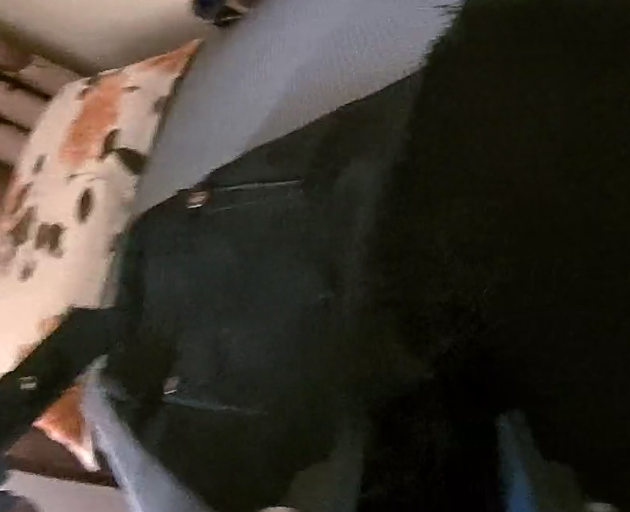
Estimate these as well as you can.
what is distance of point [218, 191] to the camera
Depth: 28.2 cm.
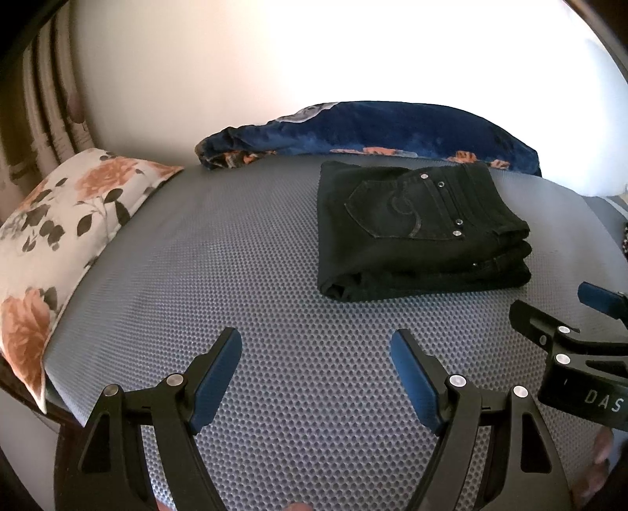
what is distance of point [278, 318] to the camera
Depth: 20.7 cm.
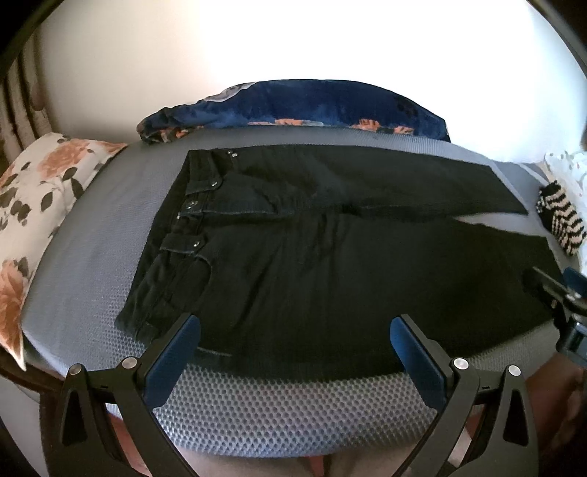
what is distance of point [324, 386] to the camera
Depth: 17.1 cm.
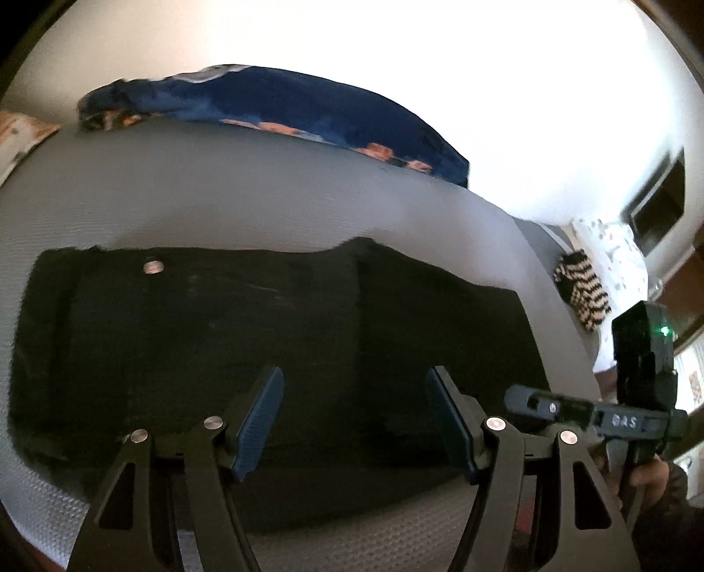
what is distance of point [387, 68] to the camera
Depth: 38.5 cm.
